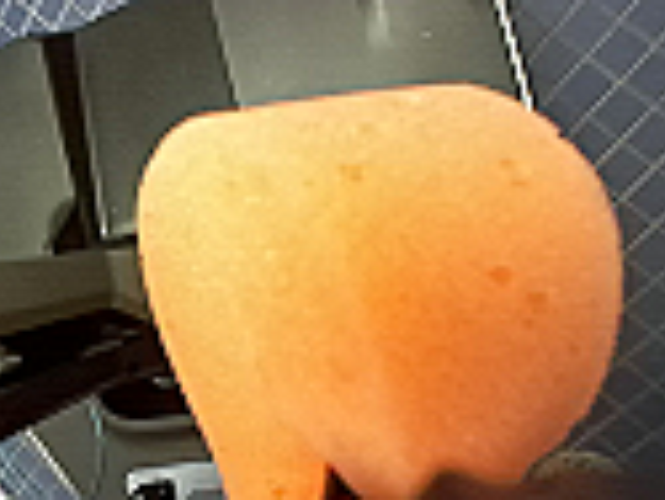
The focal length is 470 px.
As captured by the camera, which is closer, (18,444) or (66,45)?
(66,45)

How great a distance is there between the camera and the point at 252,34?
40.7 centimetres

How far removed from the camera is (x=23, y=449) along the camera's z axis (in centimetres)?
85.0

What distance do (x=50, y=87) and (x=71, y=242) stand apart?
0.16m

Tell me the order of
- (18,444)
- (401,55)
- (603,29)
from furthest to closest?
(18,444)
(603,29)
(401,55)

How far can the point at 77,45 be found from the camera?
19.49 inches

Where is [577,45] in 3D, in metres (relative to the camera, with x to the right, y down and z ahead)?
(0.306, -0.257, 0.603)

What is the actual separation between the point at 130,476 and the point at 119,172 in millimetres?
308

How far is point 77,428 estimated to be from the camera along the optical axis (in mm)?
457

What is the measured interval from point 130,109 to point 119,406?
0.992 feet

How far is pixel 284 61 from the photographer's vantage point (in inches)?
15.85

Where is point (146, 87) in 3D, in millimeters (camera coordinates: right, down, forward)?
(-194, -169, 472)

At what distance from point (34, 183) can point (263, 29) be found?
282 millimetres

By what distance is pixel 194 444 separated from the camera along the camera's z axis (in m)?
0.43

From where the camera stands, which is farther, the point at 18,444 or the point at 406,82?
the point at 18,444

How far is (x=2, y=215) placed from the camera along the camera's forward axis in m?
0.47

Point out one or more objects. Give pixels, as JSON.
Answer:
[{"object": "orange sponge", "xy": [385, 279]}]

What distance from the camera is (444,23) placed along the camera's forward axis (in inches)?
14.75
